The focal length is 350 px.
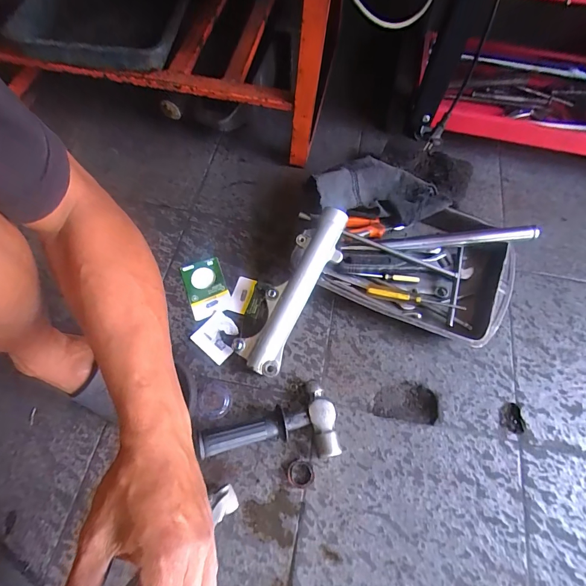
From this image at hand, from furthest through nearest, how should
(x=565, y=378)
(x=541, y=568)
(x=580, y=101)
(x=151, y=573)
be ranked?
(x=580, y=101), (x=565, y=378), (x=541, y=568), (x=151, y=573)

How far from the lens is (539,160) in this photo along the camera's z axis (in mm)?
727

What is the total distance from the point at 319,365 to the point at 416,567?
11.26 inches

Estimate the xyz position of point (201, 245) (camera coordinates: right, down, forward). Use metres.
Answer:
(-0.169, -0.087, 0.651)

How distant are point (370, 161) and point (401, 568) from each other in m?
0.615

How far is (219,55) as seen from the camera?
0.635 meters

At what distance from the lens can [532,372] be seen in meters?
0.564

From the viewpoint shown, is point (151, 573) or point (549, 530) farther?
point (549, 530)

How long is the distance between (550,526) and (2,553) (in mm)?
707

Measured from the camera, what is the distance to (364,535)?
467 millimetres

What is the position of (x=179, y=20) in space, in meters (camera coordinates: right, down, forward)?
(-0.236, -0.566, 0.737)

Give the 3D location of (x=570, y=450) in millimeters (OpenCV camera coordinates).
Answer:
(406, 230, 517)

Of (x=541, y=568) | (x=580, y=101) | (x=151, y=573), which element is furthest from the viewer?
(x=580, y=101)

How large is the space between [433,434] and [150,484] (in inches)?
16.54

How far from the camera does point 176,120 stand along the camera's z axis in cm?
73.0

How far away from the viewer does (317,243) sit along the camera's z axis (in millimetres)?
553

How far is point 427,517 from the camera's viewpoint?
47.7cm

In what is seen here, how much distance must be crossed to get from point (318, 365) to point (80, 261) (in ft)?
1.215

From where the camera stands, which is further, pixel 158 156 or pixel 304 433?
pixel 158 156

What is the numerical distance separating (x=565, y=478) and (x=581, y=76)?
2.604 feet

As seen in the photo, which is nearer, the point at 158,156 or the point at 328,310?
the point at 328,310

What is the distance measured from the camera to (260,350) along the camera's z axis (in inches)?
21.04

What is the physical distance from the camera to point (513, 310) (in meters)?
0.607
